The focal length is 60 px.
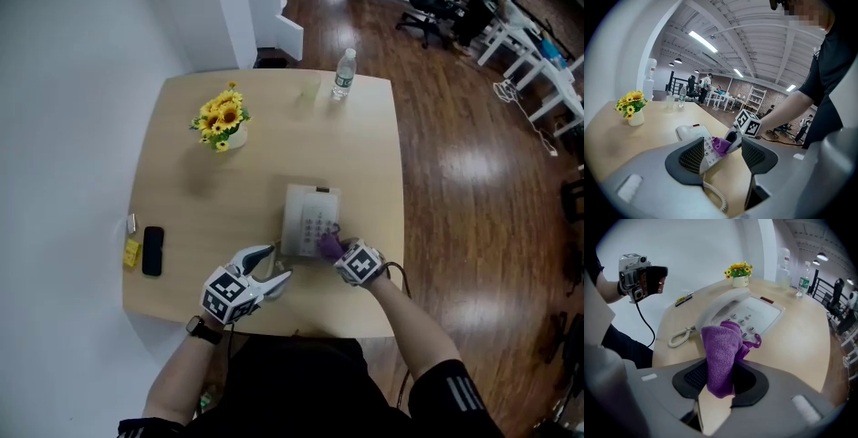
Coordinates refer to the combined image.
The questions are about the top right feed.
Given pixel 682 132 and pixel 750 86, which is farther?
pixel 750 86

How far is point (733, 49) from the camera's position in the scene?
7.172 ft

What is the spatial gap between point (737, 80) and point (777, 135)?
4.664 m

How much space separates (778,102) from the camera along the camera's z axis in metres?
3.623

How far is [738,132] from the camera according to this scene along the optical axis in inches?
10.47

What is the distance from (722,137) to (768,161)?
400 millimetres

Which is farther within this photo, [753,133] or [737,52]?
[737,52]

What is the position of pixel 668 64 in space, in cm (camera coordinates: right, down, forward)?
(-401.5, -329.2, 345.1)

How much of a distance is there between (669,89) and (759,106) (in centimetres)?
572.0

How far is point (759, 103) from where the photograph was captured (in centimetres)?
414.4

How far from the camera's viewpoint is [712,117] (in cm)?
63.9

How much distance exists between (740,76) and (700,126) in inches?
213.22

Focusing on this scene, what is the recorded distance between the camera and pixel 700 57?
3.522 metres

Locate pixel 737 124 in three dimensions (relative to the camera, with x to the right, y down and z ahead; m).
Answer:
(0.065, 0.067, 0.260)

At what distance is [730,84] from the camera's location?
17.146ft

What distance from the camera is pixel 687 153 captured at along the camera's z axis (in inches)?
2.00

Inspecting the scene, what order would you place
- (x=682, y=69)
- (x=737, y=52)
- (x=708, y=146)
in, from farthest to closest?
(x=682, y=69)
(x=737, y=52)
(x=708, y=146)

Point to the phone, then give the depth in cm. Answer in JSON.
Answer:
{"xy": [696, 135], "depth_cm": 27.6}
